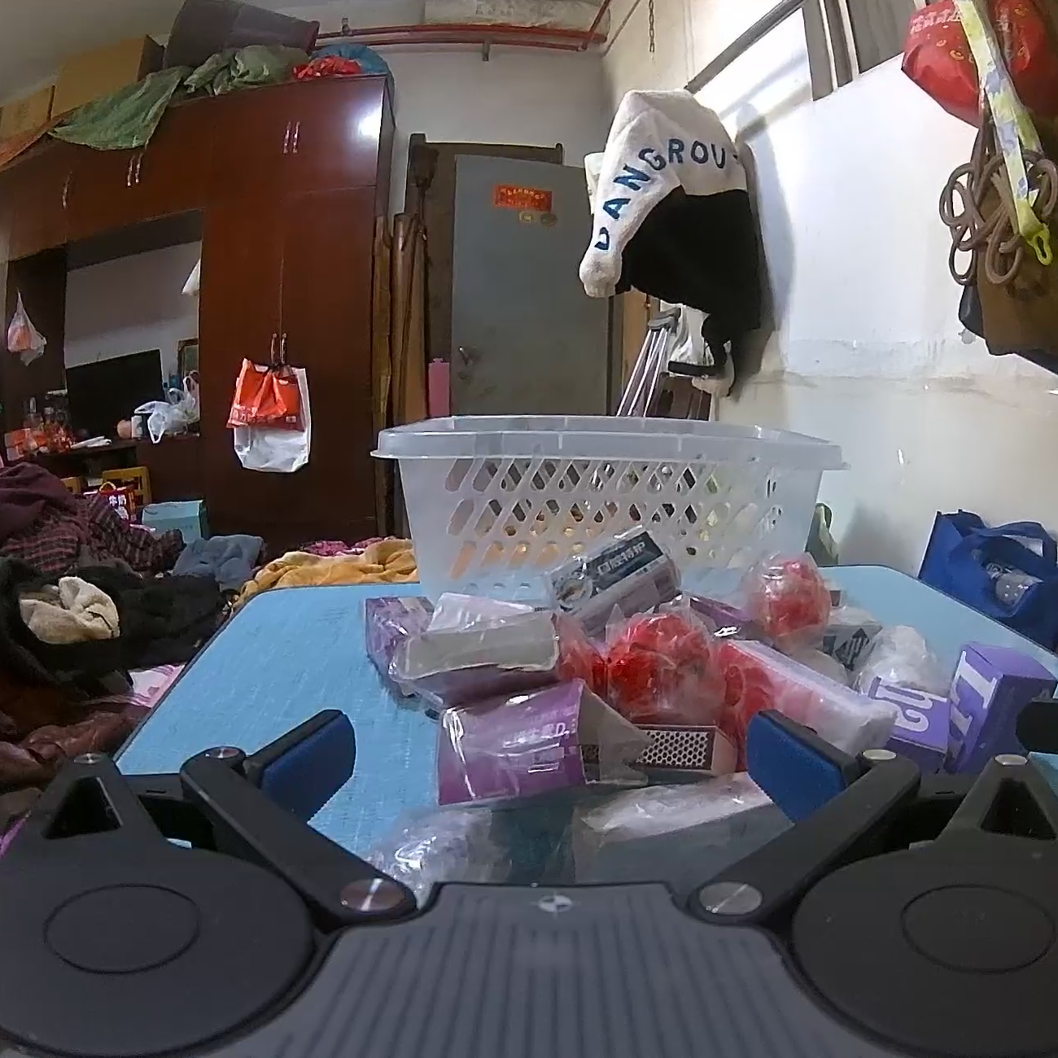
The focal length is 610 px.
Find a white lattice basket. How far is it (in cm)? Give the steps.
Position in the image: (607, 505)
Opposite edges: (406, 510), (813, 506)
Apparent size = √((813 − 406)² + (510 − 506)²) = 407 px
True size ≈ 23.8 cm
Distance = focal length × true size ÷ apparent size = 610 × 23.8 ÷ 407 = 35.7 cm
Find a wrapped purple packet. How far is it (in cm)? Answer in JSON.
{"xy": [518, 745], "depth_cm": 16.7}
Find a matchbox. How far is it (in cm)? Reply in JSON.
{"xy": [684, 745], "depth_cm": 18.7}
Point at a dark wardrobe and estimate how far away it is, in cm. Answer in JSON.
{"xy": [290, 310], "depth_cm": 211.8}
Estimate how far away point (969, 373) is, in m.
0.737
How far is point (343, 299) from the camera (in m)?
2.150
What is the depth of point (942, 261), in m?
0.744
